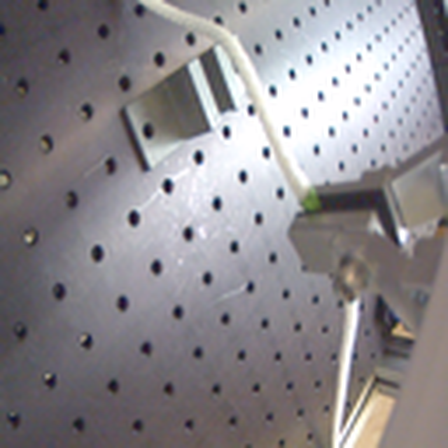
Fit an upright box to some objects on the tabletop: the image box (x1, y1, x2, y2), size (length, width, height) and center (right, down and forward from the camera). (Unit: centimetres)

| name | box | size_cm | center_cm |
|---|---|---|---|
| gray metal bracket | [122, 46, 242, 172] | [5.5, 3.0, 2.9] | [-2.2, -4.8, 19.6] |

